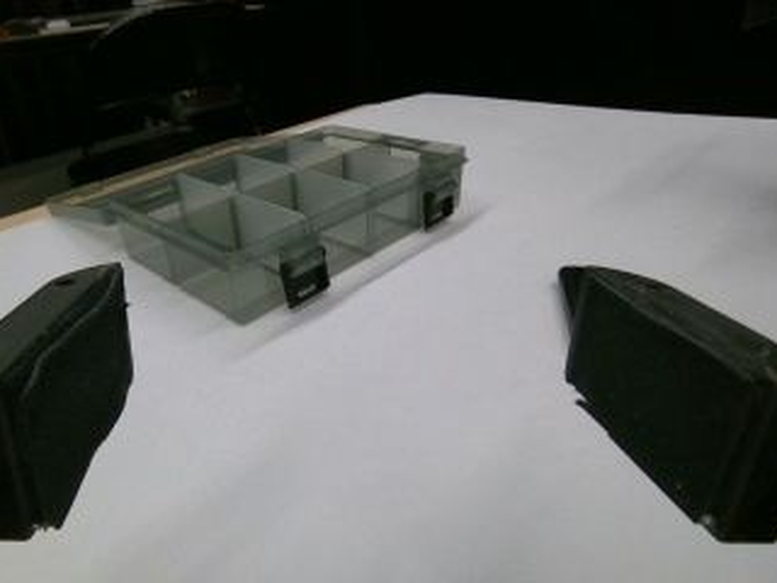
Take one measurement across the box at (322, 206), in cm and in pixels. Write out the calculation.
True size ~ 20.9 cm
Edge pixels: (139, 262), (460, 165)
Size in pixels = sqrt((460 - 139)**2 + (262 - 165)**2) = 335 px
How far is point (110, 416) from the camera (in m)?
0.089
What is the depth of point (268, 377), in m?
0.224
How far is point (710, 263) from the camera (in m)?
0.276
